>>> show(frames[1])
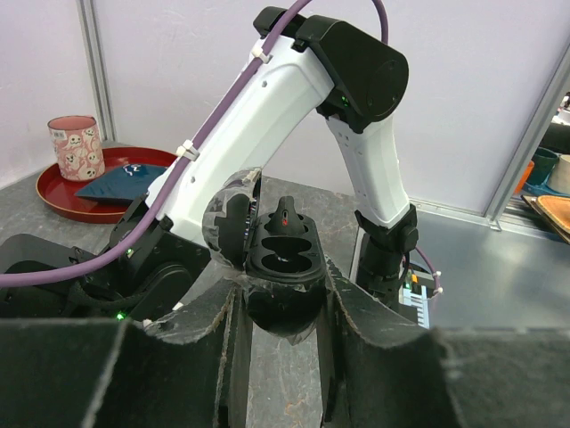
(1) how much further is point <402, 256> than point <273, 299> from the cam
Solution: Subtracting the depth of point <273, 299> from that of point <402, 256> gives 45.2 centimetres.
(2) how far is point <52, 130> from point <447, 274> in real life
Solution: The direct distance between point <447, 274> and point <52, 130> works out to 79.3 centimetres.
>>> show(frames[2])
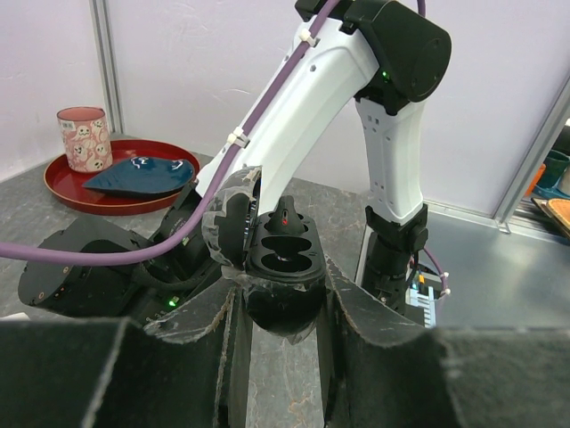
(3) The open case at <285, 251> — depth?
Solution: The distance between the camera and the open case at <285, 251> comes out to 12.7 centimetres.
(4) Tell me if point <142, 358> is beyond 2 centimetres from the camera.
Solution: yes
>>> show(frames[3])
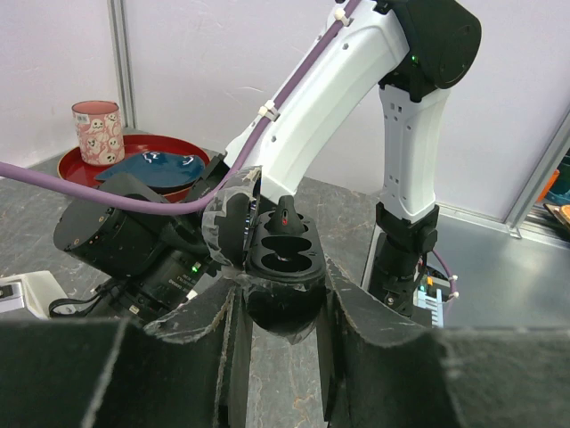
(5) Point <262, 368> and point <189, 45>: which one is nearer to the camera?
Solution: Looking at point <262, 368> and point <189, 45>, what sits nearer the lens is point <262, 368>.
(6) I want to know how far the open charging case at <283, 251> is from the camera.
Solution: Relative to the camera, the open charging case at <283, 251> sits at a depth of 12.2 centimetres.
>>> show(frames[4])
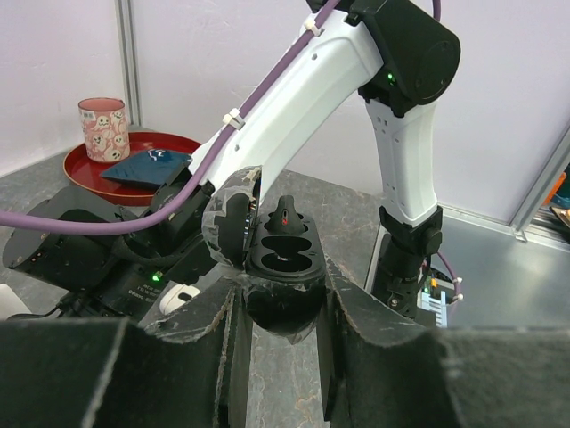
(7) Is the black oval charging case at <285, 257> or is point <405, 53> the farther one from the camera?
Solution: Ranking the black oval charging case at <285, 257> and point <405, 53> by depth, the farther comes out as point <405, 53>.
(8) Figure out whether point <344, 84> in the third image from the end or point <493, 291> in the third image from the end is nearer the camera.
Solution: In the comparison between point <493, 291> in the third image from the end and point <344, 84> in the third image from the end, the closer to the camera is point <344, 84> in the third image from the end.
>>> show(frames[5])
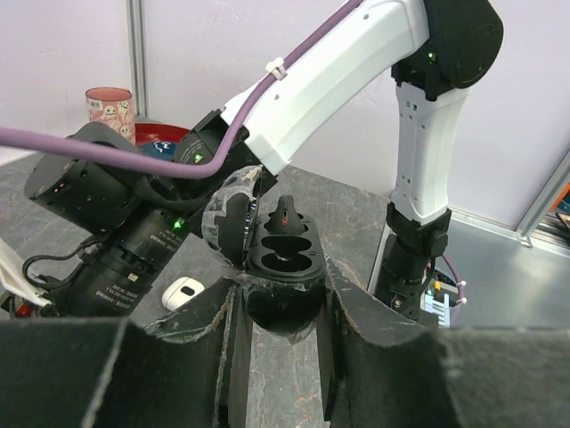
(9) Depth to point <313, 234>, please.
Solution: Looking through the camera, point <313, 234> is about 13.1 centimetres away.
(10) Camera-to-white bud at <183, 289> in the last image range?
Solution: The picture puts the white bud at <183, 289> in the last image at a depth of 46.0 centimetres.
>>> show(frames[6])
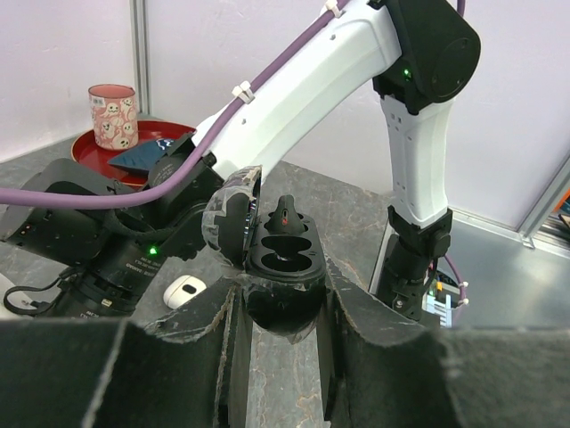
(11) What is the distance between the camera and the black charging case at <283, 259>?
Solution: The range from the camera to the black charging case at <283, 259> is 11.3 centimetres.
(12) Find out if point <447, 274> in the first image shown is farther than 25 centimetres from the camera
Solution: yes
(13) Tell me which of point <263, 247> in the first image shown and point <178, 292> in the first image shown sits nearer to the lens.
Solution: Comparing how far point <263, 247> in the first image shown and point <178, 292> in the first image shown are from the camera, the nearer is point <263, 247> in the first image shown.
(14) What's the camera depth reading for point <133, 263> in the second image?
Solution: From the look of it, point <133, 263> in the second image is 25.4 centimetres from the camera.
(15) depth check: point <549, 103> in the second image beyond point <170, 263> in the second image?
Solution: yes
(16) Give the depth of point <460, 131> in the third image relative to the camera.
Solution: In camera coordinates, point <460, 131> in the third image has a depth of 73.3 centimetres.
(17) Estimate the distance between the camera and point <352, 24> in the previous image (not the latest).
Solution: The depth of point <352, 24> in the previous image (not the latest) is 27.3 centimetres.
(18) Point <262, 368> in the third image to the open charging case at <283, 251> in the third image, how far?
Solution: Point <262, 368> in the third image and the open charging case at <283, 251> in the third image sit about 34.7 centimetres from each other.
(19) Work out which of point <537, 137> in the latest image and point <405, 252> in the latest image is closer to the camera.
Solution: Comparing point <537, 137> in the latest image and point <405, 252> in the latest image, the smaller distance from the camera belongs to point <405, 252> in the latest image.
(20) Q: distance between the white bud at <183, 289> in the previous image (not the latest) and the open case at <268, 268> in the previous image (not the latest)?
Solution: Measured in 3D, the distance from the white bud at <183, 289> in the previous image (not the latest) to the open case at <268, 268> in the previous image (not the latest) is 38.8 centimetres.
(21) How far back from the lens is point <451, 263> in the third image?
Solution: Looking through the camera, point <451, 263> in the third image is about 64.4 centimetres away.
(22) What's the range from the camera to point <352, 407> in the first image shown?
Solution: The z-distance from the camera to point <352, 407> in the first image shown is 6.6 centimetres.
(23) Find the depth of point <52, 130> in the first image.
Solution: The z-distance from the camera to point <52, 130> in the first image is 66.9 centimetres.
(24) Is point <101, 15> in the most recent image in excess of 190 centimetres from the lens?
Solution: no
